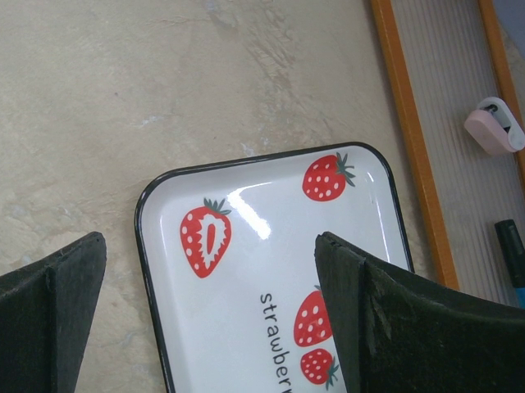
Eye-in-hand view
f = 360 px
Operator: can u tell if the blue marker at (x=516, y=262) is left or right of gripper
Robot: I'm going with right.
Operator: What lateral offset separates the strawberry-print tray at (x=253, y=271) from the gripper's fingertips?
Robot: Close to 3.7 cm to the right.
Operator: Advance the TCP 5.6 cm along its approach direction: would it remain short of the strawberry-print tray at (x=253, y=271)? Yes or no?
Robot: yes
